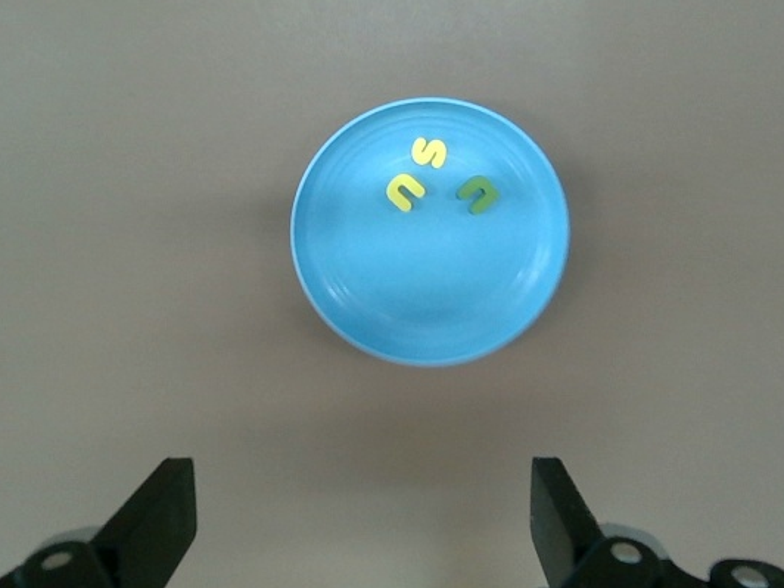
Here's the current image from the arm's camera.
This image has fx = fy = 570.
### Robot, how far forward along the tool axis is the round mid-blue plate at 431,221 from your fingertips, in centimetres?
The round mid-blue plate at 431,221 is 26.1 centimetres ahead.

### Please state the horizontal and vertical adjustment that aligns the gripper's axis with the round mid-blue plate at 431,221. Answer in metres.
Move 0.032 metres right and 0.063 metres up.

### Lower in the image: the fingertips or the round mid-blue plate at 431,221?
The fingertips are lower in the image.

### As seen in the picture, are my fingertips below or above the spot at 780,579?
In the picture, the fingertips are above the spot at 780,579.

